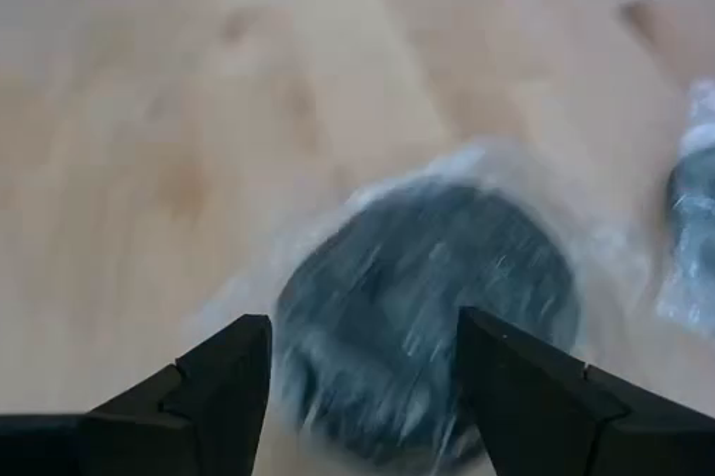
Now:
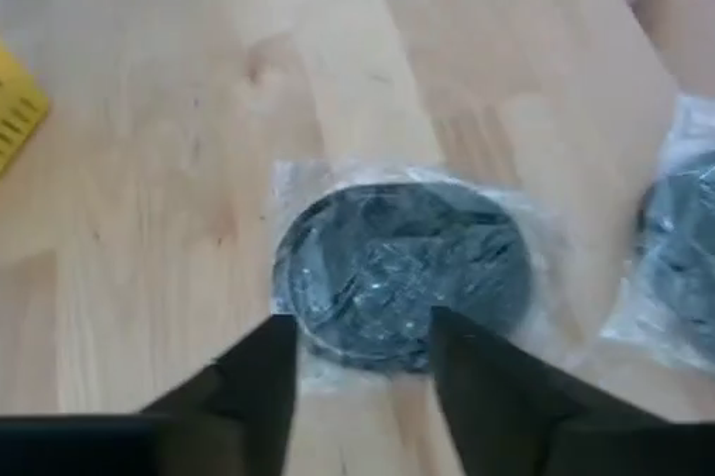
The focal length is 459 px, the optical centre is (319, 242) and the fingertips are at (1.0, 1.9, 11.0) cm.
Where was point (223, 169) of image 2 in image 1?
[188, 131]
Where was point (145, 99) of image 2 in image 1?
[96, 52]
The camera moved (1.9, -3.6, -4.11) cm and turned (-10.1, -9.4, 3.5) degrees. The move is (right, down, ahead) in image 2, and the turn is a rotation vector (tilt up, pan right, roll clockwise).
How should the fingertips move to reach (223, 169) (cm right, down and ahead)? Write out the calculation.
Same point in image 1: (188, 131)
Lens distortion: small
Corrected for the turn = (188, 131) rotated by (10.1, 9.4, -3.5) degrees = (252, 52)
Disparity in y = 52 - 169 = -117 px
Pixels from centre = 52 - 242 = -190 px
Depth = (focal length * move down - pixels from centre * move ahead) / disparity = (459 * (-3.6) - (-190) * (-4.11)) / (-117) = (-1652.4 - 780.9) / (-117) = -2433.3 / (-117) = 20.8 cm
Right of the camera = (x - centre x) * depth / focal length = (223 - 319) * 20.8 / 459 = -4.4 cm
Down from the camera = (y - centre y) * depth / focal length = (169 - 242) * 20.8 / 459 = -3.3 cm
From the fingertips = (right, down, depth) - fingertips = (-4.4, -3.3, 20.8) - (1.0, 1.9, 11.0) = (-5.4, -5.2, 9.8) cm
Would closing now pinch that exact spot? no
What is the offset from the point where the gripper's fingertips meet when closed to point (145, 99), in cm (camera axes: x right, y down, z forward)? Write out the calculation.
Same point in image 1: (96, 52)
Lens distortion: small
Corrected for the turn = (96, 52) rotated by (10.1, 9.4, -3.5) degrees = (154, -21)
Disparity in y = -21 - 99 = -120 px
Pixels from centre = -21 - 242 = -263 px
Depth = (focal length * move down - pixels from centre * move ahead) / disparity = (459 * (-3.6) - (-263) * (-4.11)) / (-120) = (-1652.4 - 1080.93) / (-120) = -2733.33 / (-120) = 22.8 cm
Right of the camera = (x - centre x) * depth / focal length = (145 - 319) * 22.8 / 459 = -8.6 cm
Down from the camera = (y - centre y) * depth / focal length = (99 - 242) * 22.8 / 459 = -7.1 cm
From the fingertips = (right, down, depth) - fingertips = (-8.6, -7.1, 22.8) - (1.0, 1.9, 11.0) = (-9.6, -9.0, 11.8) cm
Would closing now pinch that exact spot? no
